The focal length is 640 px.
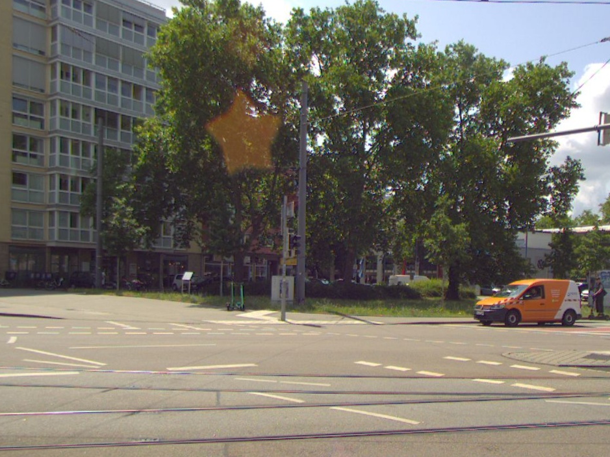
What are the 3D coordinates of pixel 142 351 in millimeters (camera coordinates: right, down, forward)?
(-3144, 2289, 12286)

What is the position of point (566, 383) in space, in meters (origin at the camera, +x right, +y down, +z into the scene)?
(3.82, 2.16, 9.07)

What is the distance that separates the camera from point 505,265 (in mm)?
47530

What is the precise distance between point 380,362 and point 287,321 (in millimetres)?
12229

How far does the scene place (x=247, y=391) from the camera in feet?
26.7

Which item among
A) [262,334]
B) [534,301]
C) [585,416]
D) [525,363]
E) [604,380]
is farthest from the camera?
[534,301]

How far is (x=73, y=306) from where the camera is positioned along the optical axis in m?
27.8

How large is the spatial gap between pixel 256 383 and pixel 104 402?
7.60 feet

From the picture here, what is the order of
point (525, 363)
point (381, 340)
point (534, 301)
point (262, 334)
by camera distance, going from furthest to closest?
point (534, 301) > point (262, 334) > point (381, 340) > point (525, 363)

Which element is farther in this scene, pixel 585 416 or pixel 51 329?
pixel 51 329

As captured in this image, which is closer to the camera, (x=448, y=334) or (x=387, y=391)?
(x=387, y=391)

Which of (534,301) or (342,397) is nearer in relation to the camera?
(342,397)

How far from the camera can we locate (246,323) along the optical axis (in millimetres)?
21448

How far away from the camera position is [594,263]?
3436cm

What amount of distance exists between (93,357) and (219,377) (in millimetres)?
3057

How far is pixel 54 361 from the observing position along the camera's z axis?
35.3 ft

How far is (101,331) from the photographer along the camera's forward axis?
54.9ft

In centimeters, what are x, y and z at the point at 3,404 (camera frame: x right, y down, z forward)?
(-341, 193, 718)

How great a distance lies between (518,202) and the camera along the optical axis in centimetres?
4547

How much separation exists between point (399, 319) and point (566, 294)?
658cm

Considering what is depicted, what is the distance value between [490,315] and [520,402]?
655 inches

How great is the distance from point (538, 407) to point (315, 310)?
19945mm

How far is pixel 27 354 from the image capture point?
11.4 meters
